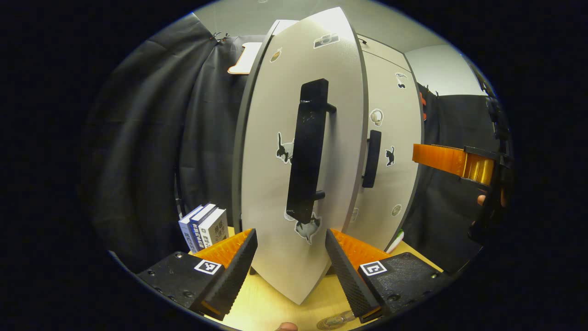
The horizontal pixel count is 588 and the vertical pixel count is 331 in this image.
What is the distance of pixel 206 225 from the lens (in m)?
0.357

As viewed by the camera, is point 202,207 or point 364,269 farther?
point 202,207

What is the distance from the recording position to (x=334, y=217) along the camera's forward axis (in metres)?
0.138

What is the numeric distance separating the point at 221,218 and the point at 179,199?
12.13 inches

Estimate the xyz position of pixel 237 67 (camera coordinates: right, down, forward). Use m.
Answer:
(-0.270, -0.561, 0.522)

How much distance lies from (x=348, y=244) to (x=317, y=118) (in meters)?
0.128

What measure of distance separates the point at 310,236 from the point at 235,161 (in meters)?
0.224

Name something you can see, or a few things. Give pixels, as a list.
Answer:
- wooden table [271,303]

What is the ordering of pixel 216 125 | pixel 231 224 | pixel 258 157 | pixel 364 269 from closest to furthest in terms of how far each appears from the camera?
pixel 364 269, pixel 258 157, pixel 216 125, pixel 231 224

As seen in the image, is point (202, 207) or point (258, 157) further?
point (202, 207)

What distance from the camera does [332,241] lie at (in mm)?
114

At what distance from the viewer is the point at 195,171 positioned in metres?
0.587

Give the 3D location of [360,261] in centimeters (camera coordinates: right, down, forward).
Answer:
(4.8, 7.5, 7.6)

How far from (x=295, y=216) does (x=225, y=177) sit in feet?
1.986

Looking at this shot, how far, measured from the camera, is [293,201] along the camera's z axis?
14.6 centimetres

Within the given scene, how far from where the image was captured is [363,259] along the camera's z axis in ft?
0.257

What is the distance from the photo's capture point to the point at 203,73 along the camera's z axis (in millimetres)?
500

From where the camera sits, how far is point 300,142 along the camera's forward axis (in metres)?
0.137
